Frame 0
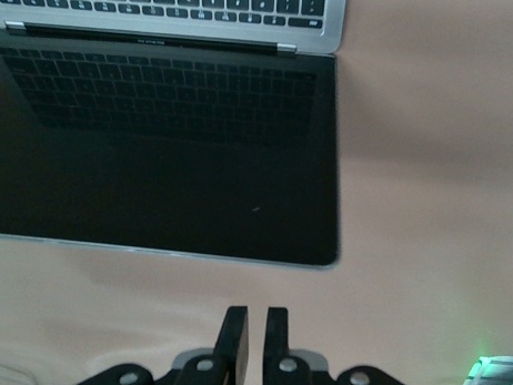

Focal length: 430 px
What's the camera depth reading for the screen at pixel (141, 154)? Somewhere near 0.243 m.
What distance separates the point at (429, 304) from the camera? That's 0.500 m.
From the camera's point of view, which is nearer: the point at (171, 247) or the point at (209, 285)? The point at (171, 247) is closer to the camera.
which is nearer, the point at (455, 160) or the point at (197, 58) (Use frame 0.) The point at (197, 58) is nearer the lens.
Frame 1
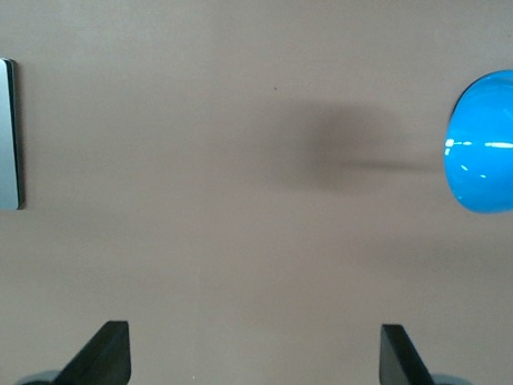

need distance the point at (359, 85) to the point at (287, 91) That's roughly 0.097 m.
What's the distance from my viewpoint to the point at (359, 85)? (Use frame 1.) I'd estimate 0.561 m.
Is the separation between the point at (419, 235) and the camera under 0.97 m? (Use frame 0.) Yes.
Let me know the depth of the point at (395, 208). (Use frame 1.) I'd estimate 0.599 m.
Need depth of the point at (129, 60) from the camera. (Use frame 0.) 0.323 m, roughly.
